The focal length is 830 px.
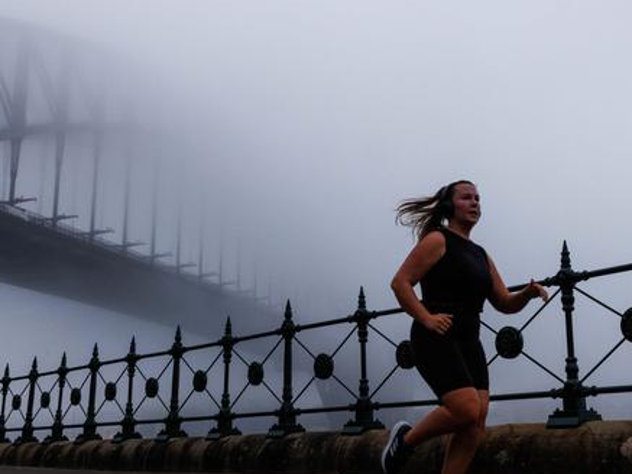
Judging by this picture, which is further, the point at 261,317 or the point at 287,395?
the point at 261,317

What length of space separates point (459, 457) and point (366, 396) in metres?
3.39

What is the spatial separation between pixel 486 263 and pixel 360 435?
319 centimetres

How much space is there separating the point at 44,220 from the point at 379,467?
41.3m

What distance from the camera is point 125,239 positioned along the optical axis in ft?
169

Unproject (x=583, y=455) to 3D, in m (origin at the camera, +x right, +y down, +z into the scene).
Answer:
(1.60, 1.31, 4.97)

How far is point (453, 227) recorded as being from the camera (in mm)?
3794

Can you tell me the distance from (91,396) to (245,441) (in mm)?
4025

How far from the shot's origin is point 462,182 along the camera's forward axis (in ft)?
12.5

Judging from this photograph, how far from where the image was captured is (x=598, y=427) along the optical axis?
506 centimetres

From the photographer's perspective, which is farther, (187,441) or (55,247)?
(55,247)

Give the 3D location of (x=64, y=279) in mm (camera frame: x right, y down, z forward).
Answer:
(-14396, 2447, 47567)

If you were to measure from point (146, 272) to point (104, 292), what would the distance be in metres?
2.82

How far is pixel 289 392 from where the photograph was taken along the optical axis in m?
7.60

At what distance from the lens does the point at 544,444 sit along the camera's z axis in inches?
204

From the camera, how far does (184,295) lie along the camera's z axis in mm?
49237

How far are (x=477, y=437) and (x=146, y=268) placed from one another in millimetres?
46732

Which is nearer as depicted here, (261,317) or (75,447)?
(75,447)

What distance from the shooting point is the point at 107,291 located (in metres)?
47.7

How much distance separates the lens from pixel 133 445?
30.1 feet

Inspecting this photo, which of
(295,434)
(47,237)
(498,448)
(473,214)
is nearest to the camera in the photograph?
(473,214)

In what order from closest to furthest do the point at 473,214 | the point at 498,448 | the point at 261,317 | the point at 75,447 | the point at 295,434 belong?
1. the point at 473,214
2. the point at 498,448
3. the point at 295,434
4. the point at 75,447
5. the point at 261,317

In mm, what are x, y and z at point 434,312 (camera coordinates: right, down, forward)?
(518, 332, 3625)
